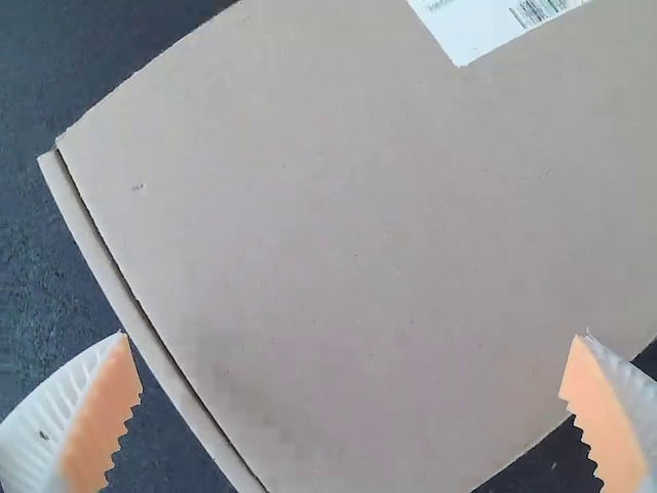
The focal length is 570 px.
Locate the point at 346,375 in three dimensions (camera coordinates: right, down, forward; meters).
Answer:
(-0.002, 0.026, 0.121)

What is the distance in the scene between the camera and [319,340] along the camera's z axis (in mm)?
121

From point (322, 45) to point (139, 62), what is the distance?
0.133 m

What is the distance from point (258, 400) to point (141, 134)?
0.219ft

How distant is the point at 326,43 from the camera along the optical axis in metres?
0.123

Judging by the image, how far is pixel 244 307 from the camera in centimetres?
12.1

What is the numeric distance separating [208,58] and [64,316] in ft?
0.465

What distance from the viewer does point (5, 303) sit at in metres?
0.208

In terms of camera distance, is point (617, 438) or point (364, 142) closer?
point (617, 438)

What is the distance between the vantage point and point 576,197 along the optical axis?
0.123 m

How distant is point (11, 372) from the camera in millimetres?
205

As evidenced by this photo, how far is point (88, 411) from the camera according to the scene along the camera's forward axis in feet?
0.319

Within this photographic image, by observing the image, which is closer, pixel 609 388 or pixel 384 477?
pixel 609 388

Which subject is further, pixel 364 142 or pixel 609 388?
pixel 364 142

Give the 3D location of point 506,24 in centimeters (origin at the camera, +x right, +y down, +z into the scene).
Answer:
(3.7, -5.7, 12.3)

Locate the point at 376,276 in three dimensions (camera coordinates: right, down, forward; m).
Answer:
(0.005, 0.004, 0.121)

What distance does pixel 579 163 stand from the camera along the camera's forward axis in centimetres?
12.3

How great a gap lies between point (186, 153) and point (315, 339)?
0.051 m

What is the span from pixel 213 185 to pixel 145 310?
32 mm

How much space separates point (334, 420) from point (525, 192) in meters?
0.066

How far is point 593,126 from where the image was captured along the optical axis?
12.3 centimetres
